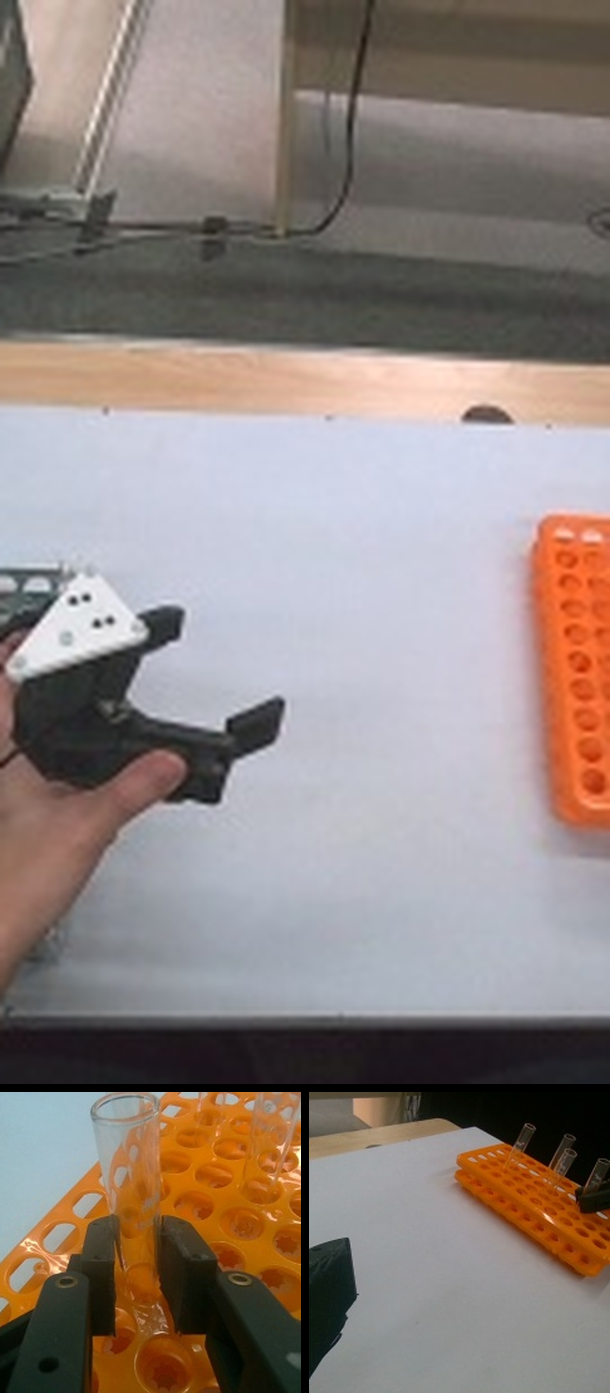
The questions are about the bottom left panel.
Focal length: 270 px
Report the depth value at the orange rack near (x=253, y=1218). 12.8 cm.
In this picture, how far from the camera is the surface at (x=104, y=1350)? 8.8 cm.
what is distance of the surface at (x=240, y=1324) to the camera 6.2 cm.
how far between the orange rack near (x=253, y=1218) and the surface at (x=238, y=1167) 3.1 cm.
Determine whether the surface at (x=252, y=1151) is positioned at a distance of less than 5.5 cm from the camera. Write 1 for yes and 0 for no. 0
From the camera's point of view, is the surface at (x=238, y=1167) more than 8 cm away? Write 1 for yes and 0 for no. 1
